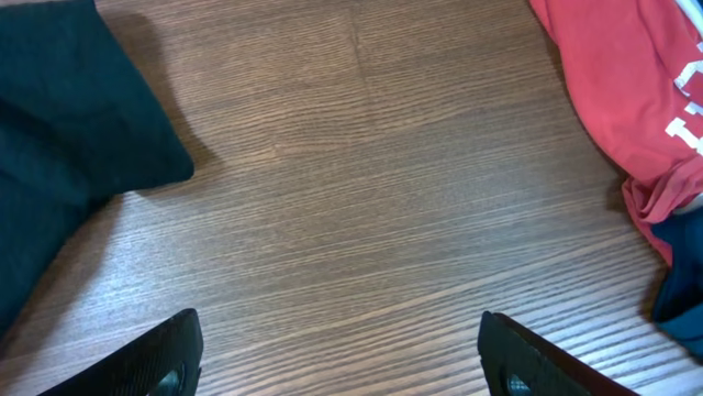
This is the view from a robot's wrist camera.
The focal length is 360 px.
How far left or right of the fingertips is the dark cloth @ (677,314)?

23.3 cm to the right

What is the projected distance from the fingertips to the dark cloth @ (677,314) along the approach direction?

12.5 cm

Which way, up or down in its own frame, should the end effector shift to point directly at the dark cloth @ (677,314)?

down

